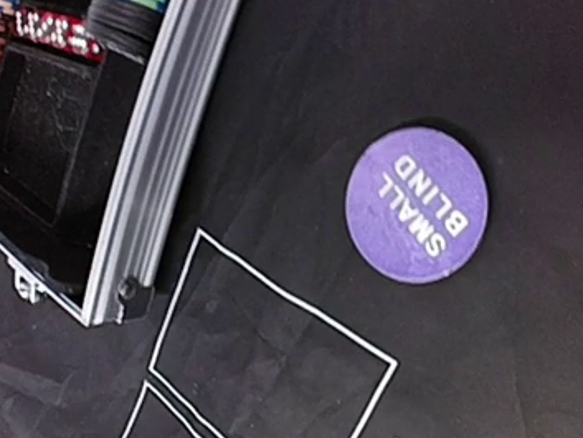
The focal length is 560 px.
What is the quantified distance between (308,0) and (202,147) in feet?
0.231

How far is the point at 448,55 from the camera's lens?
0.164 metres

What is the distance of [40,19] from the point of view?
25.6cm

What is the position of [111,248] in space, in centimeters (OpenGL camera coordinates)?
(-6.6, -1.1, -19.9)

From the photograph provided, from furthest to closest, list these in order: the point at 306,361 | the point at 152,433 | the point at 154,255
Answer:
the point at 152,433 → the point at 154,255 → the point at 306,361

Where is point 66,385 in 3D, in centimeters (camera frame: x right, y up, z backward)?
(-12.0, -8.9, -27.6)

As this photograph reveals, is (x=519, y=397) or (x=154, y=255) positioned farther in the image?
(x=154, y=255)

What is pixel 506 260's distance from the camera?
6.09 inches

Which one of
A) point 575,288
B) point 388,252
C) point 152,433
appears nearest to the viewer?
point 575,288

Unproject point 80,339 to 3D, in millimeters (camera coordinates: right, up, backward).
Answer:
(-107, -62, -268)

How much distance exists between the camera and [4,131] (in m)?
0.293

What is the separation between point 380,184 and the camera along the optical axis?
0.573ft

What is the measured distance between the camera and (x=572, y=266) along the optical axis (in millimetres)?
144

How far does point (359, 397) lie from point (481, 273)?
5.9cm

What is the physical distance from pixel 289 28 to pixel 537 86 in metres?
0.092

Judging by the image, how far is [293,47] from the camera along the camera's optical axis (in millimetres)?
196

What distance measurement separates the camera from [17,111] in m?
0.289

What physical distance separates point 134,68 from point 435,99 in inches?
5.10

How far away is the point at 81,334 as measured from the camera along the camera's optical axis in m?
0.267

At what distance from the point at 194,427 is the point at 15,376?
15.0 centimetres

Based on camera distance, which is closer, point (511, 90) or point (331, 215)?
point (511, 90)

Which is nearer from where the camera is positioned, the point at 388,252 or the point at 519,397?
the point at 519,397

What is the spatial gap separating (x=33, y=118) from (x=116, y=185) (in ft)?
0.397
